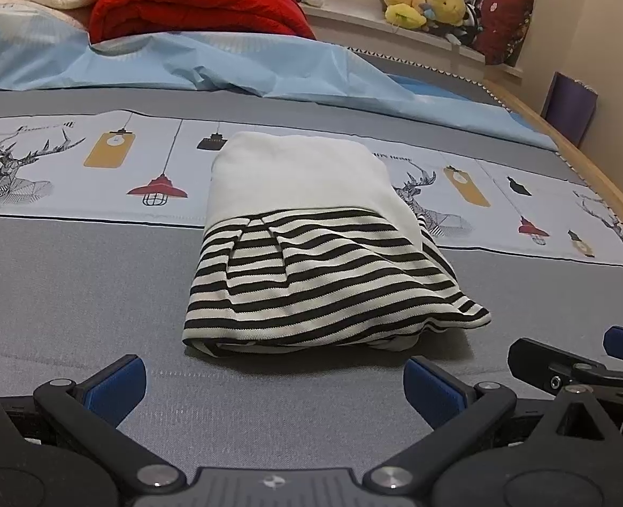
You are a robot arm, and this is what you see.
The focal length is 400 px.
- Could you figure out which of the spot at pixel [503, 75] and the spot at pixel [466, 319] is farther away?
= spot at pixel [503, 75]
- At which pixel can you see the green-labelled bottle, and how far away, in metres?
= not in frame
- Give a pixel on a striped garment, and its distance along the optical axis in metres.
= [315, 274], 0.322 metres
